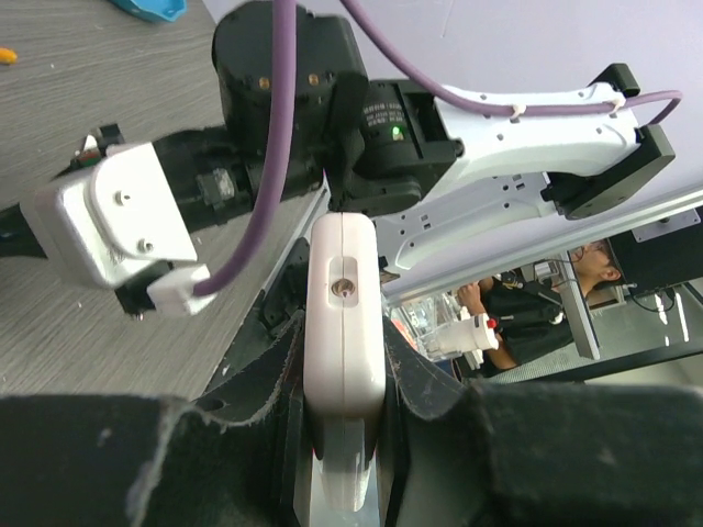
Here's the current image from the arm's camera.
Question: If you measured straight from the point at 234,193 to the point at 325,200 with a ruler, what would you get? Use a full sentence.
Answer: Measured in 3D, the distance from the point at 234,193 to the point at 325,200 is 58.2 cm.

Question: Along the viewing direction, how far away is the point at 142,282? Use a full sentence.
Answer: Relative to the camera, the point at 142,282 sits at a depth of 17.0 cm.

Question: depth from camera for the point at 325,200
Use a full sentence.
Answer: The camera sees the point at 325,200 at a depth of 82.2 cm.

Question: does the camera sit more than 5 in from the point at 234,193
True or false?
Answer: True

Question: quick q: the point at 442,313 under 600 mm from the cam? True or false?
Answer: False

